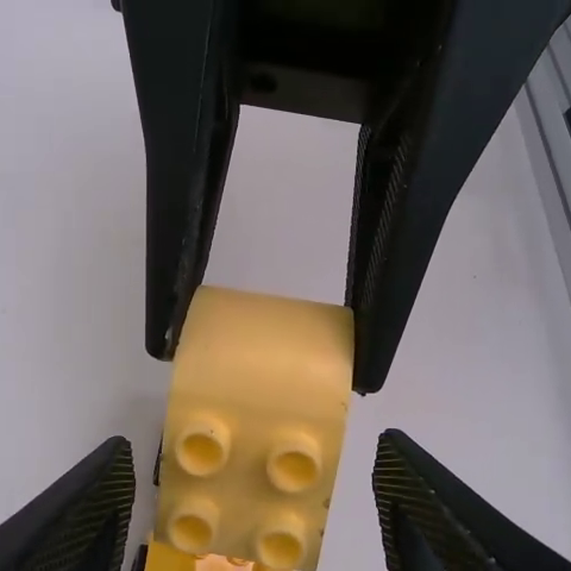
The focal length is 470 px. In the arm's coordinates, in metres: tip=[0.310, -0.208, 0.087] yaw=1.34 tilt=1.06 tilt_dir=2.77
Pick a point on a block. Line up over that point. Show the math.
Block: pixel (256, 418)
Going straight down, the gripper lands at: (256, 458)
Error right in the picture: about -0.004 m
Error up in the picture: about 0.001 m
Picture right, in the arm's axes = (cos(yaw), sin(yaw)) = (cos(1.34), sin(1.34)) = (0.229, 0.973)
Picture up, in the arm's axes = (-sin(yaw), cos(yaw)) = (-0.973, 0.229)
Move = error right * picture right + error up * picture up = -0.004 * (0.229, 0.973) + 0.001 * (-0.973, 0.229) = (-0.002, -0.004) m
New position = tip + move = (0.310, -0.208) + (-0.002, -0.004) = (0.308, -0.212) m
Length of the move = sqrt((-0.002)^2 + (-0.004)^2) = 0.004 m
Lined up before the move (within 0.02 m)? 0.004 < 0.02, so yes
